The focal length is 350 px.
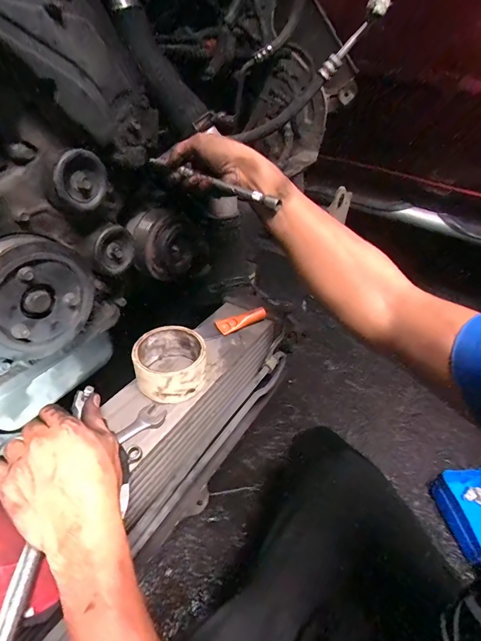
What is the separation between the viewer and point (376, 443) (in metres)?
1.16

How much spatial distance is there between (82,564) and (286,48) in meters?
1.01

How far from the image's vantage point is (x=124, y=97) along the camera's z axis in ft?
1.47

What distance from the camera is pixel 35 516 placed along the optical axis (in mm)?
290

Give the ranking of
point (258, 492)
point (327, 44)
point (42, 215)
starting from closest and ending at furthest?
point (42, 215) → point (327, 44) → point (258, 492)

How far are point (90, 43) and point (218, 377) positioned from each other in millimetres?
415

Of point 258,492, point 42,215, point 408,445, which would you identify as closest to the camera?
point 42,215

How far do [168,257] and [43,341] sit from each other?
23.9 cm

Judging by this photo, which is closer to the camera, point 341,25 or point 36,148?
point 36,148

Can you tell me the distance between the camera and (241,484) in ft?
2.98

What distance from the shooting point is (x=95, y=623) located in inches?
10.00

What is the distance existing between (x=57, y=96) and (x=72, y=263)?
7.34 inches

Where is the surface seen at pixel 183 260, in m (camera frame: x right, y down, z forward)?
(-0.102, -0.107, 0.632)

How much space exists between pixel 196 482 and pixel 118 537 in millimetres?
234

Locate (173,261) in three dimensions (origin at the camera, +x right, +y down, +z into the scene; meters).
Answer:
(-0.117, -0.104, 0.621)

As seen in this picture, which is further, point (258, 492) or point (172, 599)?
point (258, 492)

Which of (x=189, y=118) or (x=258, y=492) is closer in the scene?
(x=189, y=118)

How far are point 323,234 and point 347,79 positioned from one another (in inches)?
29.66

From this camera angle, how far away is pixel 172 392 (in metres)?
0.42

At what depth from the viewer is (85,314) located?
51.2 centimetres

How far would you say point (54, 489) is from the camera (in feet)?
0.98

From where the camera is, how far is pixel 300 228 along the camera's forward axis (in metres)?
0.44

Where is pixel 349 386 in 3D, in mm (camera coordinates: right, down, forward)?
(374, 226, 1211)
